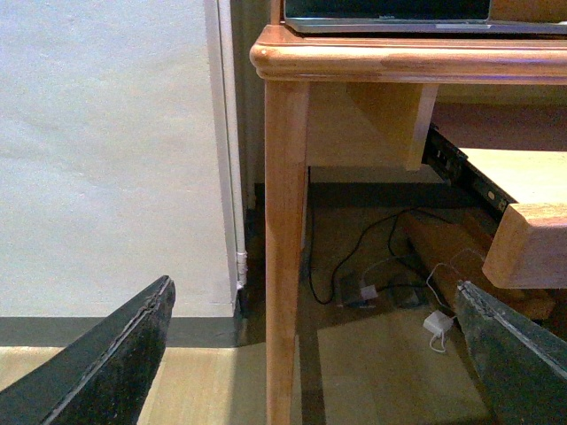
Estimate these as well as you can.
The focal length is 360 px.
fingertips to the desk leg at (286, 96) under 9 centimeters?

no

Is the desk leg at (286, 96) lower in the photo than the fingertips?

no

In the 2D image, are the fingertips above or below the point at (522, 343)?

above

